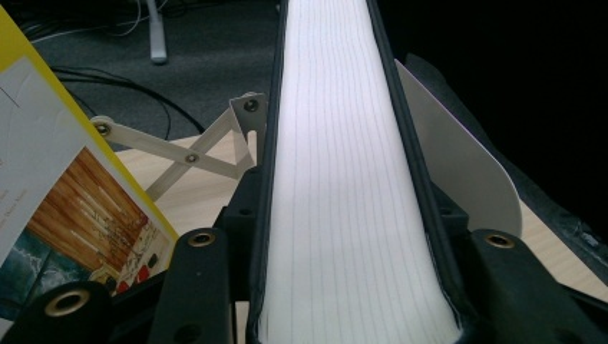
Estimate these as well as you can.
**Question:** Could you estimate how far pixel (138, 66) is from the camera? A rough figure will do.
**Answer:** 58 inches

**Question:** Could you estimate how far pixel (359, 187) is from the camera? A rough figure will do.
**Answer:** 3 inches

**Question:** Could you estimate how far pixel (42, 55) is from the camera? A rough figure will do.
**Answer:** 57 inches

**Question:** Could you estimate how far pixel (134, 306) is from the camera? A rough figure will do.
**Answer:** 3 inches

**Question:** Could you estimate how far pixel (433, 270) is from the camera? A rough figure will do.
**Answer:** 3 inches

